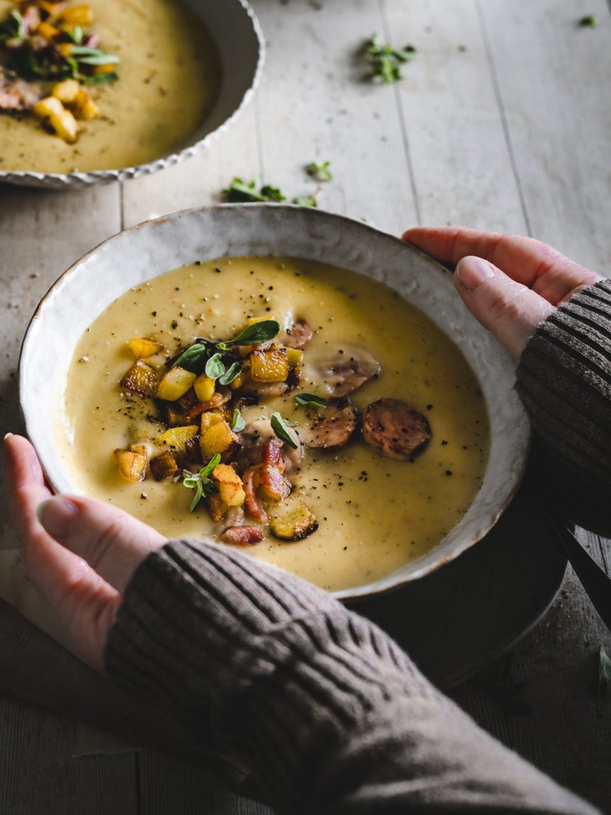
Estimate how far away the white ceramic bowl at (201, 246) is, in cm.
65.8
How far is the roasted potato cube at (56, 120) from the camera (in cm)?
76.2
